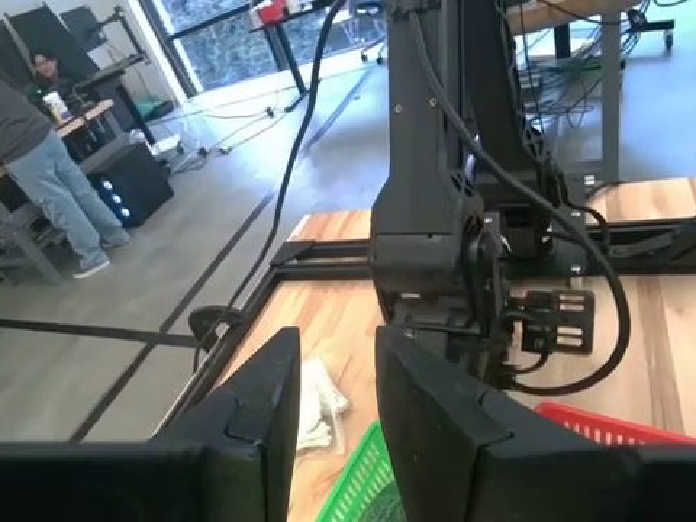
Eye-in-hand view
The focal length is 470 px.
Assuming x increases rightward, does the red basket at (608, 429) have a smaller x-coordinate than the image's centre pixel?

no

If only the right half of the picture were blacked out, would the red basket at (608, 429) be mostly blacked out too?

yes

